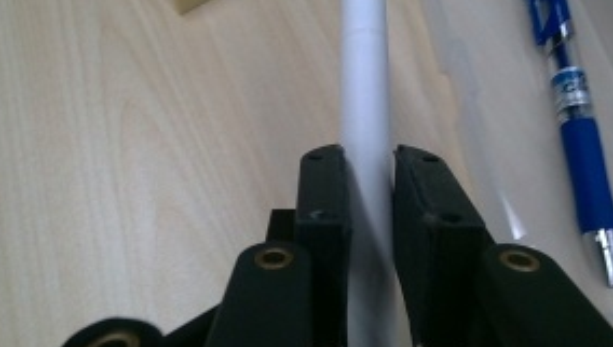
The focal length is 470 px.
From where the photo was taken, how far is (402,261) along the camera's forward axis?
3.30 inches

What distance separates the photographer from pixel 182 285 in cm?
14.8

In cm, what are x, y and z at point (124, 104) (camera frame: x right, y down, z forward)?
(-6.7, -2.5, 17.3)

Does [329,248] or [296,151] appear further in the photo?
[296,151]

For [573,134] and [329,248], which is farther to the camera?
[573,134]

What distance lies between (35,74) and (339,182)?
15.1 centimetres

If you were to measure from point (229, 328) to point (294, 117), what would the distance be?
12.0cm

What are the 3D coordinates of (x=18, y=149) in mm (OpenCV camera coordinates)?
(-101, -8, 167)

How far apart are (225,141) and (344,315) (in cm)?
10.2

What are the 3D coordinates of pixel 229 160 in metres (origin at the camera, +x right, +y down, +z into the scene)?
(-0.026, -0.005, 0.163)

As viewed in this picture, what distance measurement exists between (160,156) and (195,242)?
0.112 ft

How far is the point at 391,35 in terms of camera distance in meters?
0.18

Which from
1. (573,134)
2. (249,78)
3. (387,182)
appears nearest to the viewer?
(387,182)

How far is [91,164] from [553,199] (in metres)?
0.16

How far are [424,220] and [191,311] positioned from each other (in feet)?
0.32

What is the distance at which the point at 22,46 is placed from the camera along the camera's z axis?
184 millimetres

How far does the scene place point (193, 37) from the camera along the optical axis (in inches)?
7.24

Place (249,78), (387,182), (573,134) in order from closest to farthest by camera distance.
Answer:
1. (387,182)
2. (573,134)
3. (249,78)

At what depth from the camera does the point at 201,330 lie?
0.07m

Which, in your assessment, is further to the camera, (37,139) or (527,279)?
(37,139)

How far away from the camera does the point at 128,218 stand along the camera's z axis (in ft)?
0.51

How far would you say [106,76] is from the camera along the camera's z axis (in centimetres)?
17.8

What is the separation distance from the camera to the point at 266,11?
0.19 meters
